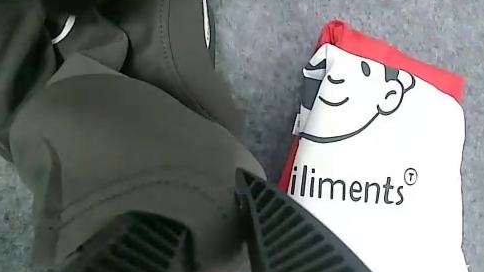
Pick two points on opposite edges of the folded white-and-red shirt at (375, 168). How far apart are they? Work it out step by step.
Physical size: about 13.3 cm
Opposite edges: (282, 173), (460, 165)
Size in pixels = sqrt((460 - 282)^2 + (173 - 165)^2) = 178 px
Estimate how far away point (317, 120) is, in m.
0.277
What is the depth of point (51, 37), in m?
0.213
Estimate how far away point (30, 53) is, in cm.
20.6
